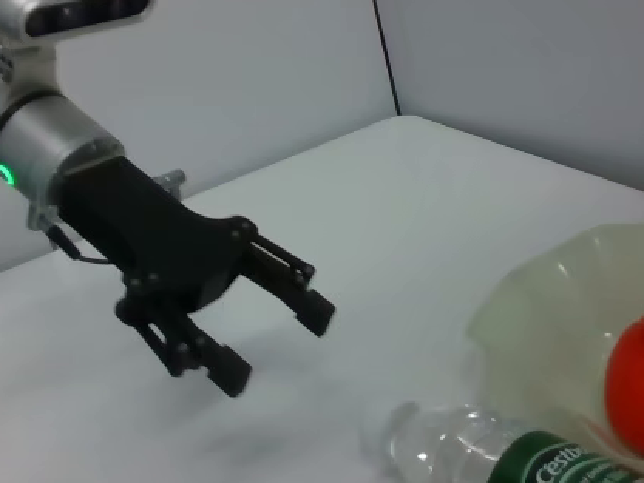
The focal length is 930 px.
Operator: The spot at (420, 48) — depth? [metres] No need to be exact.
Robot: 0.96 m
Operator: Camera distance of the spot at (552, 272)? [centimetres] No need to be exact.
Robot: 56 cm
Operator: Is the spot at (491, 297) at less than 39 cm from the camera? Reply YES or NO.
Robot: NO
